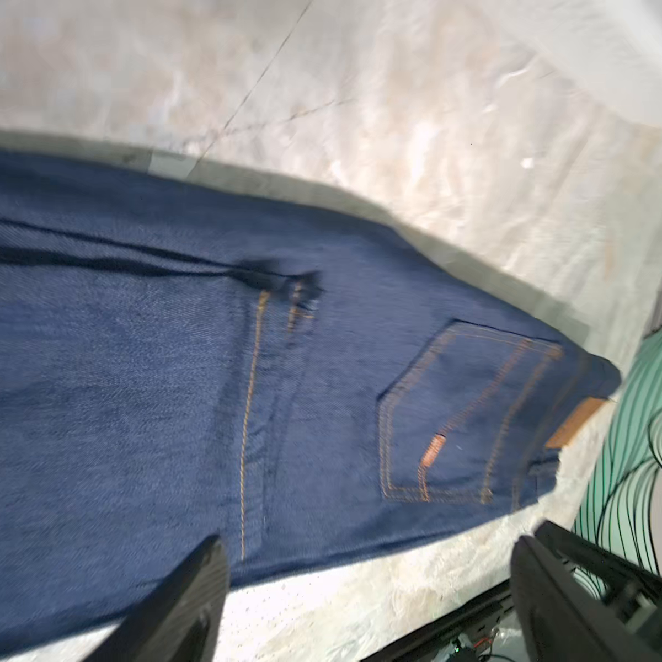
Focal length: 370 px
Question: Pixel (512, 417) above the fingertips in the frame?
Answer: yes

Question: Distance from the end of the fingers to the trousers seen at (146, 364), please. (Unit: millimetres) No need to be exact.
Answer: 142 mm

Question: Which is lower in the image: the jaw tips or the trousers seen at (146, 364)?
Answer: the jaw tips

